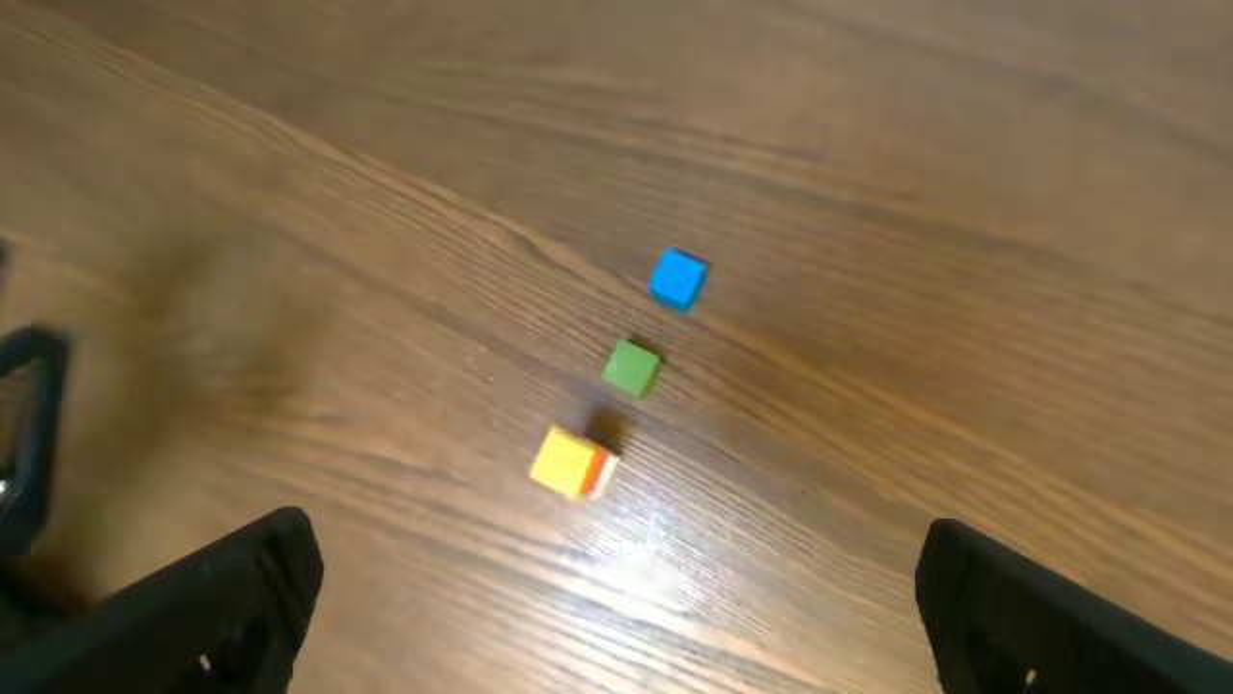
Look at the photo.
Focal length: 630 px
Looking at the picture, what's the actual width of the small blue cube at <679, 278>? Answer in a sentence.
My estimate is 1.2 in.
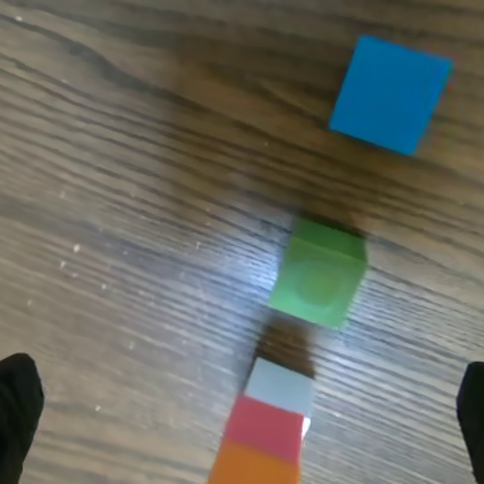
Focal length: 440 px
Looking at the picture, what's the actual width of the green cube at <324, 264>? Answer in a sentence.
My estimate is 1.0 in.
